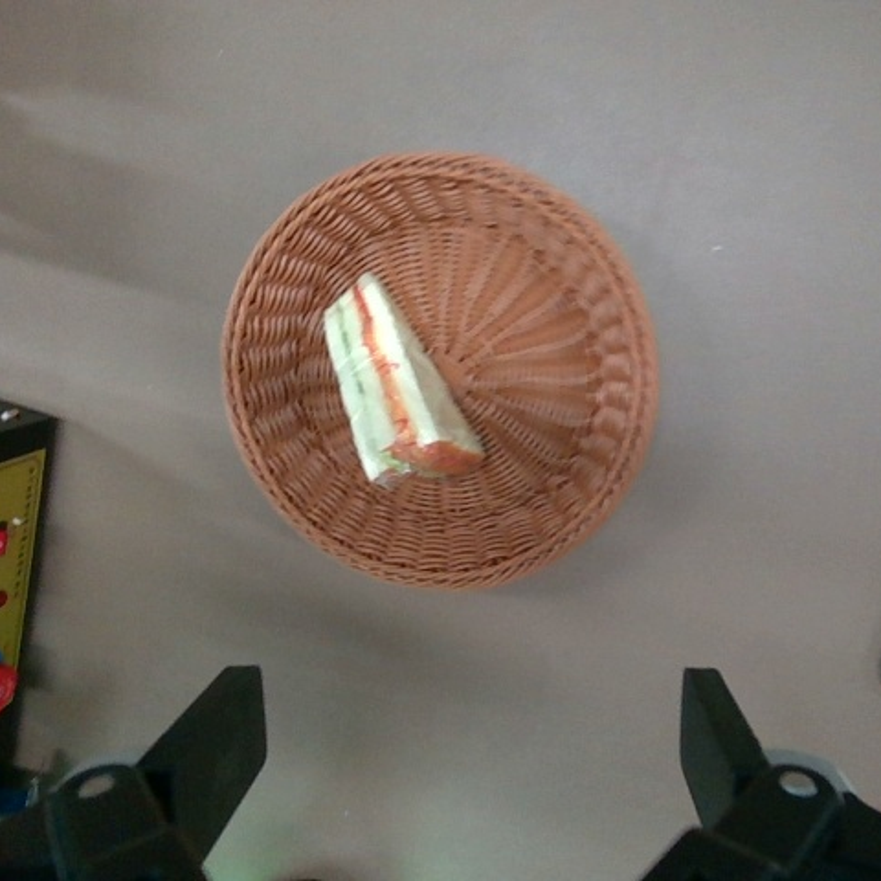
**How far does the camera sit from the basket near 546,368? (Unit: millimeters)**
The basket near 546,368 sits about 509 mm away.

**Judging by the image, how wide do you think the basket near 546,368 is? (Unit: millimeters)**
I'd estimate 290 mm.

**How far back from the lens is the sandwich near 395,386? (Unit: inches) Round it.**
17 in.

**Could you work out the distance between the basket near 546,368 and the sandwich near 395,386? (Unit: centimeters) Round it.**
12 cm

